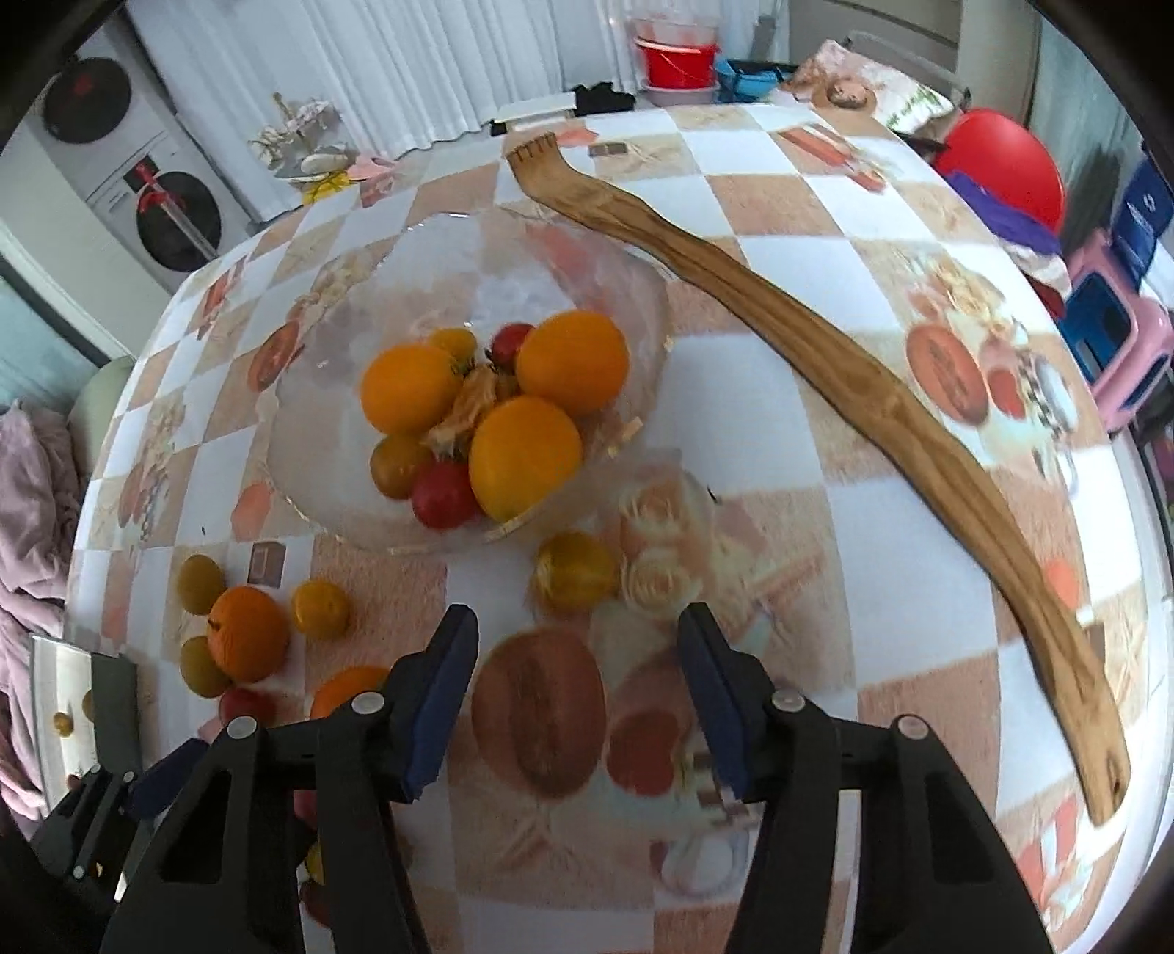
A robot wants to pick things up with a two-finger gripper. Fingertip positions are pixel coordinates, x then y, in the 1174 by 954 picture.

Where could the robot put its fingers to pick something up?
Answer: [[246, 580], [303, 680]]

